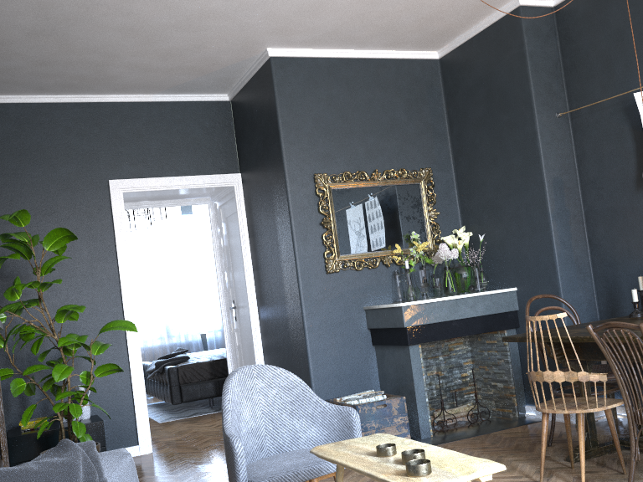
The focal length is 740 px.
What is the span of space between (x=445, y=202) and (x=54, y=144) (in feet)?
10.6

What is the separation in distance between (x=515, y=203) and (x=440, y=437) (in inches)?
70.5

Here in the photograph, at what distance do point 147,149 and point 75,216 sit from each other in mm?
833

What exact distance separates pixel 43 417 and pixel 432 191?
358 cm

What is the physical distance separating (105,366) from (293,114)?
2.31 metres

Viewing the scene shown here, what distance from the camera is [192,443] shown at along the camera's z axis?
6.28 m

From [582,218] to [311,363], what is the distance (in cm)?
222

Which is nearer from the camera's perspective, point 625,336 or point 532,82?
point 625,336

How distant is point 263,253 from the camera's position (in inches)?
247

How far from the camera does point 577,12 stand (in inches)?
203

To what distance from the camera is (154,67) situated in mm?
5770

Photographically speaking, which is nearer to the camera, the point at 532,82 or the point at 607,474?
the point at 607,474

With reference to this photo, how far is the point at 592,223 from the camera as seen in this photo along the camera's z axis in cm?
519

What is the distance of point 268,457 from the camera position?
10.5 feet

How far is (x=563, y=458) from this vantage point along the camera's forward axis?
414 cm

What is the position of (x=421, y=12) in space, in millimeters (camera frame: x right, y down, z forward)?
(711, -1625, 5305)

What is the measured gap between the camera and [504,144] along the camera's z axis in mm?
5550

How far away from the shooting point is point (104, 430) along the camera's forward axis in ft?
18.0

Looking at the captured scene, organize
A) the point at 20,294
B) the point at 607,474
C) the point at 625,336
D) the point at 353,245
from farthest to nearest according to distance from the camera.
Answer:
the point at 353,245 → the point at 20,294 → the point at 607,474 → the point at 625,336

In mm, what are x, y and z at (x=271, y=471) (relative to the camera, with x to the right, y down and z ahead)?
(-198, 918, 2933)

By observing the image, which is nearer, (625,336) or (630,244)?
(625,336)

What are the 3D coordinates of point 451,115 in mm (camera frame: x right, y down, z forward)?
(1080, -1043, 6164)

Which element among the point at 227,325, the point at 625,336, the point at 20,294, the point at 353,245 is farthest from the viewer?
the point at 227,325
